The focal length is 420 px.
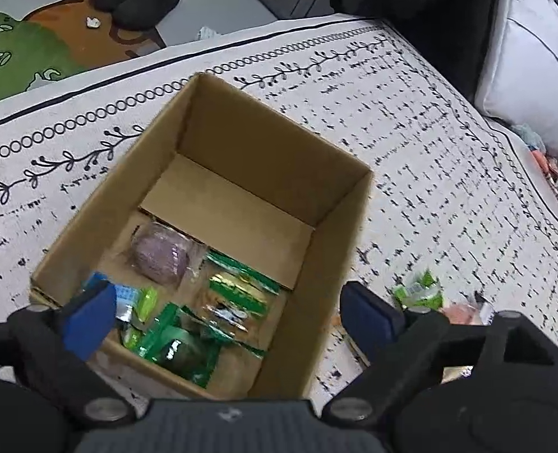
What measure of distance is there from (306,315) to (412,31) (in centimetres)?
56.0

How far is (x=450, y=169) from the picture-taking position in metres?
0.516

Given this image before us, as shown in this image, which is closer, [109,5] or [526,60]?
[526,60]

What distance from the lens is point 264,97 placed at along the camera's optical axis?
0.432m

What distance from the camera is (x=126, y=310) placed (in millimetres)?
252

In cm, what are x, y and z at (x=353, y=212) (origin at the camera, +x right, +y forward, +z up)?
(5.3, 29.7, 1.0)

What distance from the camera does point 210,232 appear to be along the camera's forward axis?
334 millimetres

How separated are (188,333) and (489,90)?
582 millimetres

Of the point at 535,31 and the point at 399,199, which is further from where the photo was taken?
the point at 535,31

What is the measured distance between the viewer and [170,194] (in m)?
0.336

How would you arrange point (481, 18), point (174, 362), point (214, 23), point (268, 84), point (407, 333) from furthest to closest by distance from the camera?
point (214, 23), point (481, 18), point (268, 84), point (174, 362), point (407, 333)

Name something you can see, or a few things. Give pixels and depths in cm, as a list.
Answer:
- open brown cardboard box [337,165]: 31.3 cm

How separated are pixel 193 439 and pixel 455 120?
2.034 ft

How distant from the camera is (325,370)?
32.4cm

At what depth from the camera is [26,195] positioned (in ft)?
0.940

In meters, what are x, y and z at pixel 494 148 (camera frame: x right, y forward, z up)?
(0.337, 0.577, 0.111)

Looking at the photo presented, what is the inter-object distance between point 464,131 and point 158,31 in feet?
2.995

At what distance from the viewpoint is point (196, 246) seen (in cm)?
31.6
